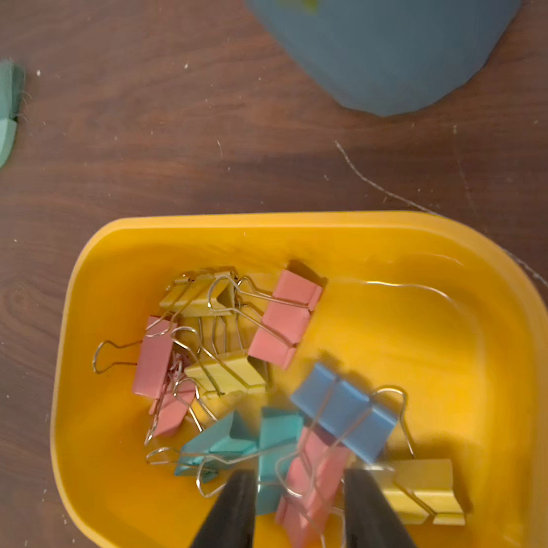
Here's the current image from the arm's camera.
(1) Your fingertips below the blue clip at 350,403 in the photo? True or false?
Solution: true
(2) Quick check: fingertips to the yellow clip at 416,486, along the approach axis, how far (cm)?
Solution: 4
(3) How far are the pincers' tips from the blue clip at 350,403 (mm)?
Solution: 89
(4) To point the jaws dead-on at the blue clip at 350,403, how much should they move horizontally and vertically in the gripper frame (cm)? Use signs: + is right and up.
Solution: [3, -4]
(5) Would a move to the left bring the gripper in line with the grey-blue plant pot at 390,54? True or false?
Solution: false
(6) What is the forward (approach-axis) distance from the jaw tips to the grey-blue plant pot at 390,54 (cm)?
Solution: 9
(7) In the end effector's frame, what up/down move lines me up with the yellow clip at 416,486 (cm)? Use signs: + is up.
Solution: -5
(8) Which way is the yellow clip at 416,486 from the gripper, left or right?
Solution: right
